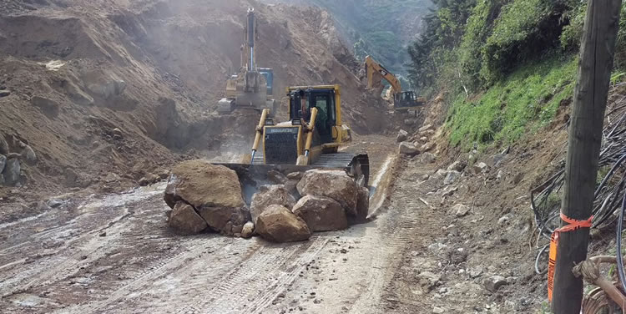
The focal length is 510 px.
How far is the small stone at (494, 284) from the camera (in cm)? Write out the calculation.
Opposite edges: (485, 289), (503, 276)
Real span ≈ 24.2 cm
Apparent span = √((503 − 485)² + (289 − 276)²) = 22 px
Distance from the camera = focal length × real span / apparent span = 510 × 24.2 / 22 = 561.0 cm
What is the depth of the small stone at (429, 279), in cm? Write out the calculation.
Opposite edges: (416, 276), (441, 276)
Real span ≈ 32.2 cm
Apparent span = 441 − 416 = 25 px
Distance from the camera = focal length × real span / apparent span = 510 × 32.2 / 25 = 656.9 cm
